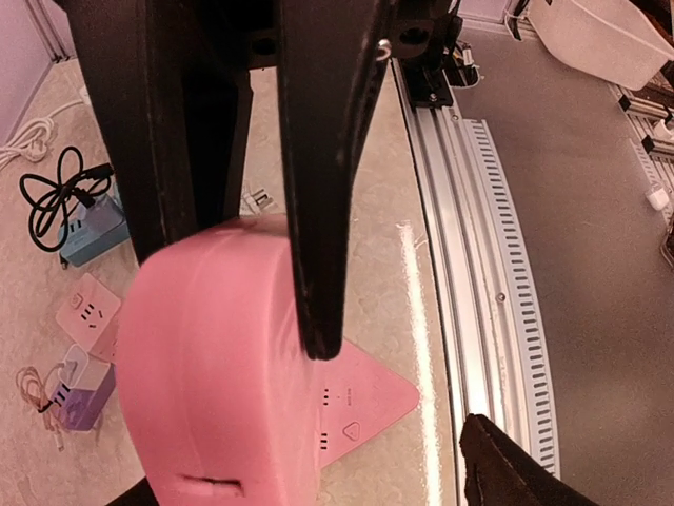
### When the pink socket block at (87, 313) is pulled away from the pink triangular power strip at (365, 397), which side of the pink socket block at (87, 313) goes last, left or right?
right

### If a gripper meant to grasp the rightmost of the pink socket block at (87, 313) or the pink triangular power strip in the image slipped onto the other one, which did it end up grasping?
the pink socket block

